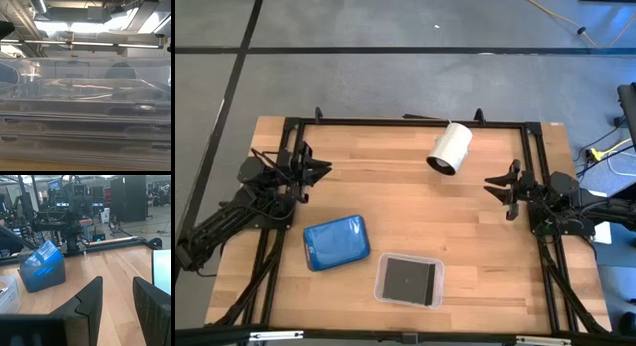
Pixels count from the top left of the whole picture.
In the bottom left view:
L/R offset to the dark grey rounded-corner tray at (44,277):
Left 18.4 cm
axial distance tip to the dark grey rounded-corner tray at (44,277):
31.4 cm
